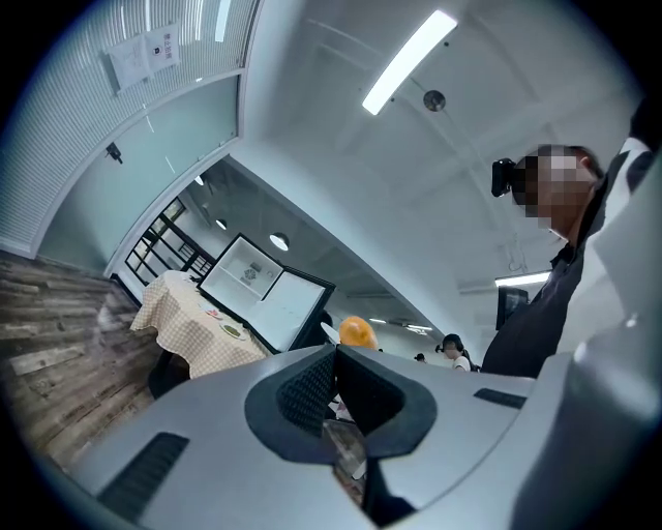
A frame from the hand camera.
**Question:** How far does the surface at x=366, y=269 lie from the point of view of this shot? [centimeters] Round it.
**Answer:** 241 cm

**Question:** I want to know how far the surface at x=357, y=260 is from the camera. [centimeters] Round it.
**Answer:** 235 cm

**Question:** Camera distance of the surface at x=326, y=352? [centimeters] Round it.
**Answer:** 10 cm

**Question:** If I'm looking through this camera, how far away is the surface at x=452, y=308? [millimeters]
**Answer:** 3201 mm

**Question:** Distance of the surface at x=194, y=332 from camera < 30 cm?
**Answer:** No

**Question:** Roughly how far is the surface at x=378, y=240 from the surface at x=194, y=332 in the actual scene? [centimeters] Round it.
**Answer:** 250 cm

